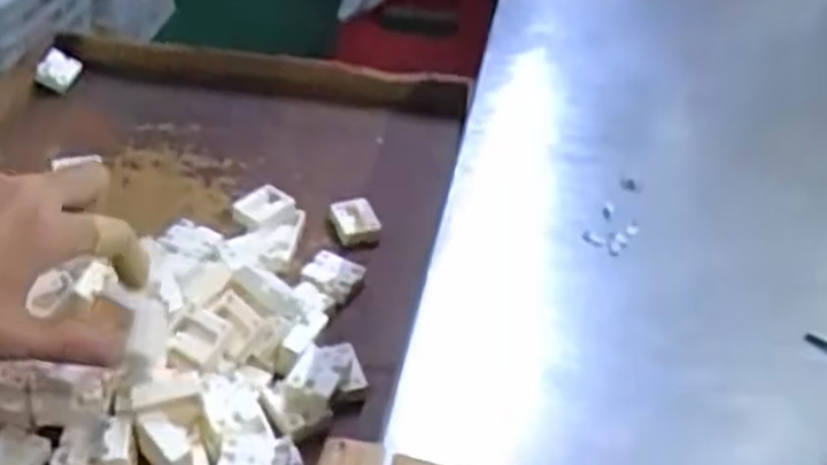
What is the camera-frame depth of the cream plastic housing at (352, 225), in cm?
64.4
